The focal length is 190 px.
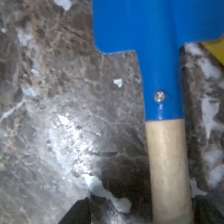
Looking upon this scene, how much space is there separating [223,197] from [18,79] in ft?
0.397

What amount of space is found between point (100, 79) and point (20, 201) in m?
0.076

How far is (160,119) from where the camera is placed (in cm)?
7.6

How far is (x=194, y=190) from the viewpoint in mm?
97

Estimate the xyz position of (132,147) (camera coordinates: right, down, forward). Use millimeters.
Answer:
(11, 17, 100)

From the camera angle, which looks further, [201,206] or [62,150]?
[62,150]

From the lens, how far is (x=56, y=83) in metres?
0.103

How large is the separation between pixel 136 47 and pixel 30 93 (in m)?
0.060

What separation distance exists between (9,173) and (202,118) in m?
0.105

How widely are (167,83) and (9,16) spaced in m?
0.086

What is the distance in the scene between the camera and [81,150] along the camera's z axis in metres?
0.105

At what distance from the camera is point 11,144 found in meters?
0.112

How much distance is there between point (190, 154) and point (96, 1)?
0.275 ft

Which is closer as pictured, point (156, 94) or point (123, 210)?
point (156, 94)

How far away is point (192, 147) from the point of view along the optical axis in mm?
94

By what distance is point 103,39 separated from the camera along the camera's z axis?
0.089 metres

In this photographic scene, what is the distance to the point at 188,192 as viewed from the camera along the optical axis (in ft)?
0.262

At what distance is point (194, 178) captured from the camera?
9.6 cm

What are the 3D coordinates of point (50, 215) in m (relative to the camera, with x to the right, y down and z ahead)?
(-0.032, 0.052, 0.113)

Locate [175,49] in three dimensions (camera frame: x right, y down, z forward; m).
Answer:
(0.027, -0.025, 0.077)
